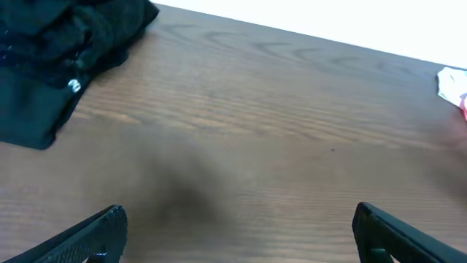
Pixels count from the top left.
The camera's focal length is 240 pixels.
The left/right displacement of the garment near (67, 37) relative to the tool tip is 7.1 inches to the left.
Ignoring sideways offset, the garment near (67, 37) is ahead of the fingertips along the gripper's axis by 7.8 inches.
